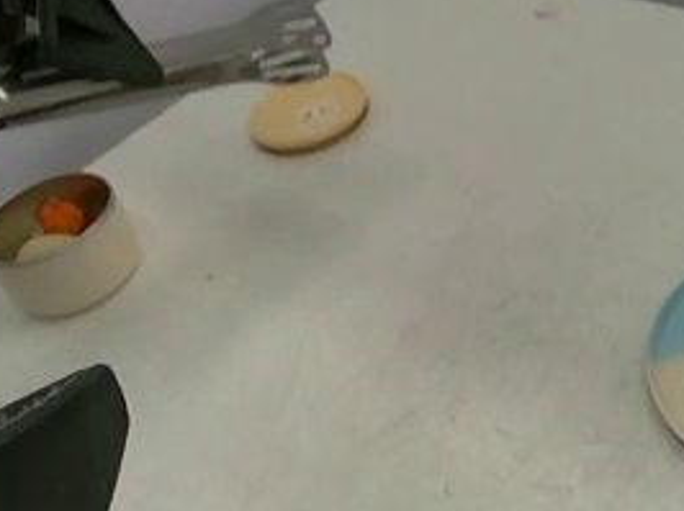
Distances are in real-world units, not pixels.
The direct distance between the spot at (667,471) and the spot at (21,268) works out to 50.7 cm.
In camera coordinates, the spot at (207,270) has a depth of 83.7 cm.
The range from the camera to the spot at (592,309) is 68.3 cm.
Measured from the camera, the spot at (129,437) is 72.0 cm away.
